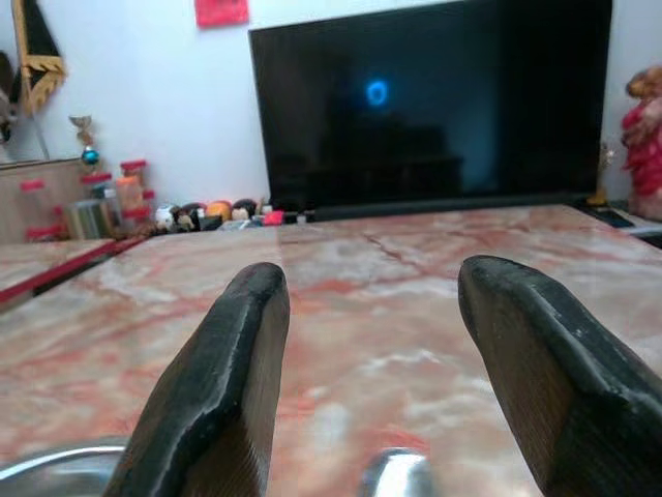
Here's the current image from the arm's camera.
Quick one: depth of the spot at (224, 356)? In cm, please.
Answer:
6.2 cm
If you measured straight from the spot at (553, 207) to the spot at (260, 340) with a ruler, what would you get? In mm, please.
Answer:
886 mm
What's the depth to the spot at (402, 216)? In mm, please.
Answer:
875 mm
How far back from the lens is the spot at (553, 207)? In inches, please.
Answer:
32.6 in
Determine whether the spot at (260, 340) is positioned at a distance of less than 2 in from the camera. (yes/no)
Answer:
no
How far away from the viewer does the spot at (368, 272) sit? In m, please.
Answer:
0.578 m
